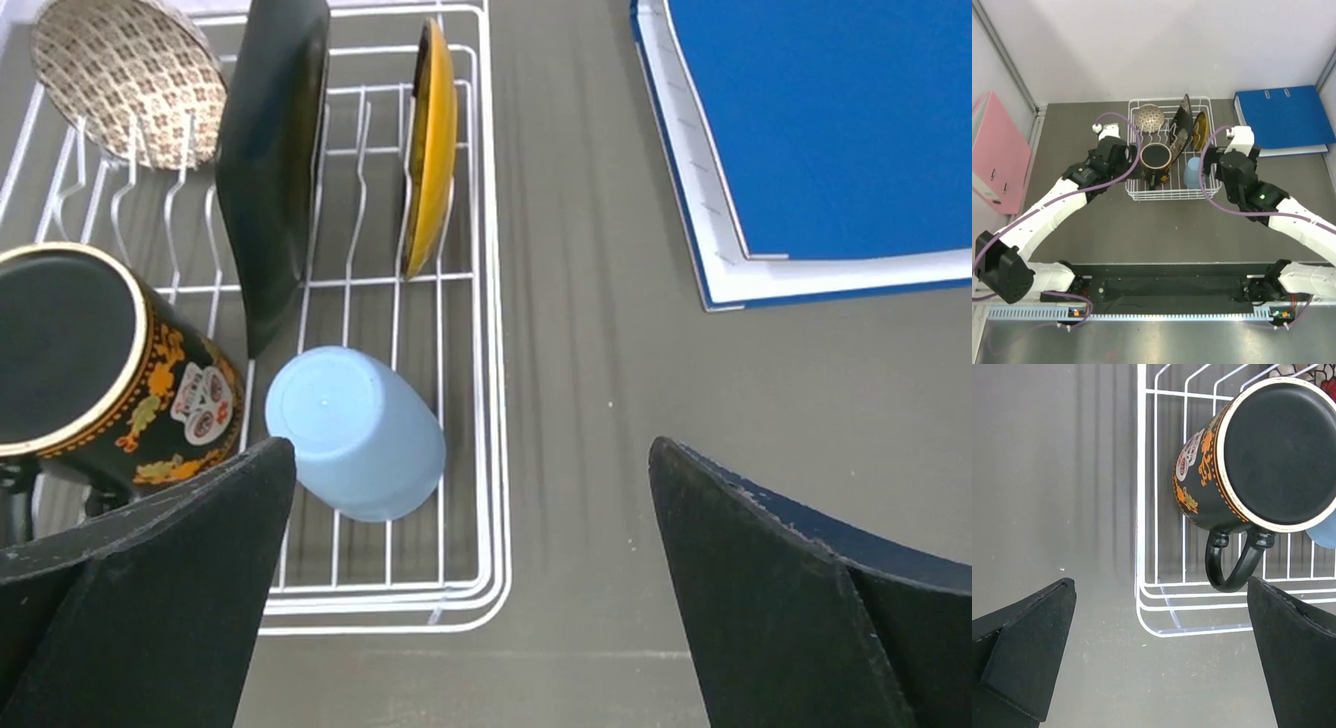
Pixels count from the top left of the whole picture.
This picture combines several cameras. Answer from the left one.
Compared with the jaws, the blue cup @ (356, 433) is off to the left.
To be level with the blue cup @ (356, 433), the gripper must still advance 5.9 cm.
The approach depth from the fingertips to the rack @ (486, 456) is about 11.5 cm.
